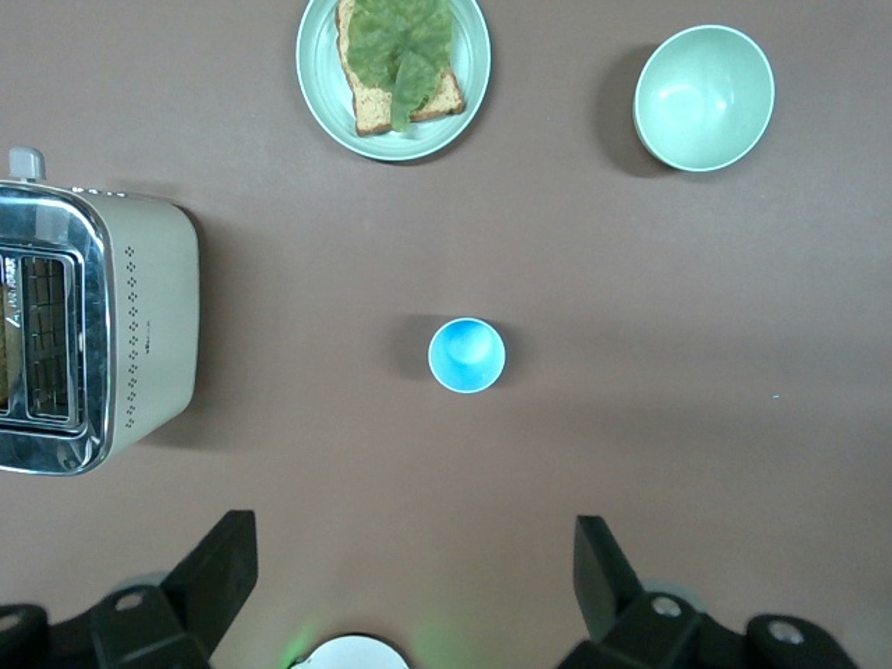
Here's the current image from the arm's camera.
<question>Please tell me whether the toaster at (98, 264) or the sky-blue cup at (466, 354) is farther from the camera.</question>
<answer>sky-blue cup</answer>
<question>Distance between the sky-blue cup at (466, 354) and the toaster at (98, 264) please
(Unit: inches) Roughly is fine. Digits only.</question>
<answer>14</answer>
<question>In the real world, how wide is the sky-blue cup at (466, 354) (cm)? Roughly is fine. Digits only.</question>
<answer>8</answer>
